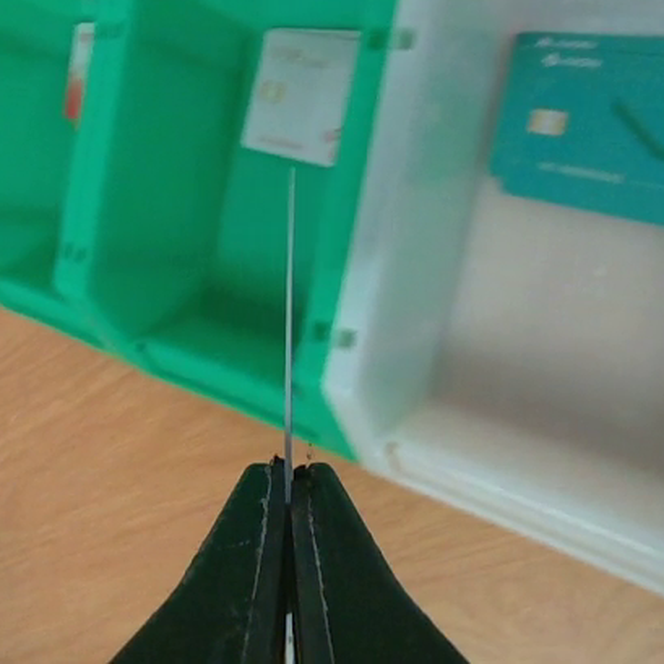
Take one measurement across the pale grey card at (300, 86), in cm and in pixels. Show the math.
True size ≈ 5.6 cm
Endpoints: (286, 157), (313, 30)
Size in the image = √((313 - 286)² + (157 - 30)²) = 130 px
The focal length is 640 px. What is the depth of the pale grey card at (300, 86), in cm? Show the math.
Distance = focal length × true size / size in the image = 640 × 5.6 / 130 = 27.6 cm
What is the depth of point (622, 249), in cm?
21.6
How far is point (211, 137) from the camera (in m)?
0.290
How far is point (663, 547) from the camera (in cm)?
17.6
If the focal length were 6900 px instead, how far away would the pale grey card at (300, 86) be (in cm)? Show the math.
Distance = focal length × true size / size in the image = 6900 × 5.6 / 130 = 297.2 cm
